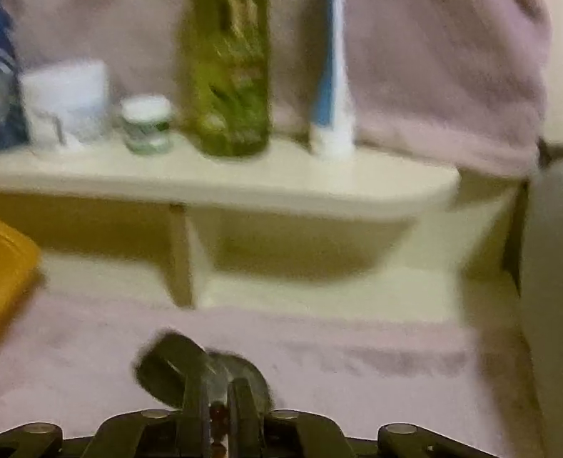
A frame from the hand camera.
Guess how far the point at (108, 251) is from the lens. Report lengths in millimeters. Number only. 427
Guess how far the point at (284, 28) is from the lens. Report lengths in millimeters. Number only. 328
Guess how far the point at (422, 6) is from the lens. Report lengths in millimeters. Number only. 308
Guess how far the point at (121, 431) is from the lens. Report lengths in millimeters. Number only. 82
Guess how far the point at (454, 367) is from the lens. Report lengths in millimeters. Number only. 306
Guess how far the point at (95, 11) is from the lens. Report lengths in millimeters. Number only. 340
